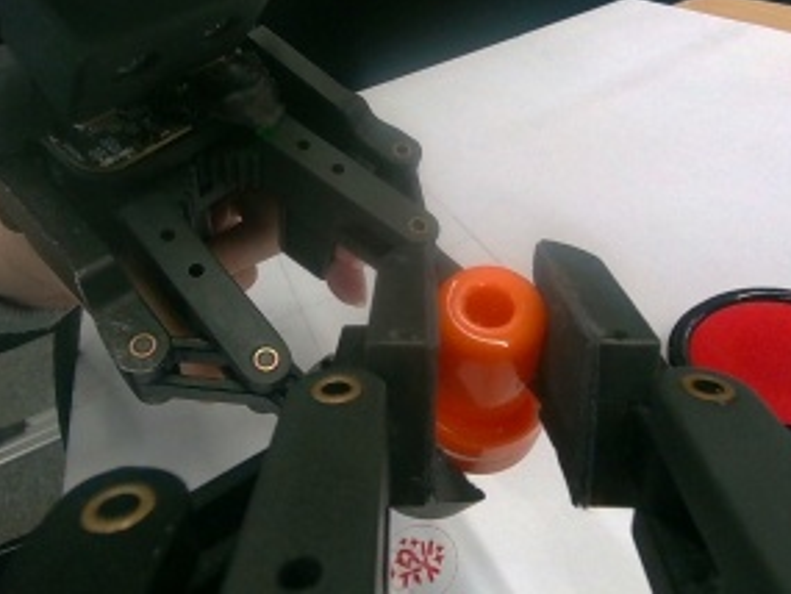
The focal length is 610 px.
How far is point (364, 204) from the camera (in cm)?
15.1
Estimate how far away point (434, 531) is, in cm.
18.6
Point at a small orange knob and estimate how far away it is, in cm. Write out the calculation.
Pixel: (492, 303)
Endpoints: (488, 470), (493, 268)
Span in pixels = √((493 - 488)² + (470 - 268)²) = 202 px
True span ≈ 3.5 cm
Depth = focal length × true span / span in pixels = 610 × 3.5 / 202 = 10.6 cm
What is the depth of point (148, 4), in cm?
10.8
